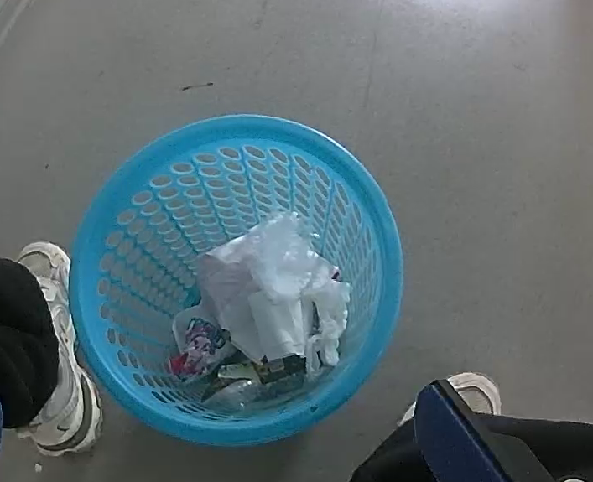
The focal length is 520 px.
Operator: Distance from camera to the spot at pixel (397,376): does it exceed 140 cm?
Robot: no
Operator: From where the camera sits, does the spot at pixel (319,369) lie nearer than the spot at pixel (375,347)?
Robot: no
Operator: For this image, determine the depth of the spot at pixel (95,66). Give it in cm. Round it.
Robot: About 81 cm from the camera.
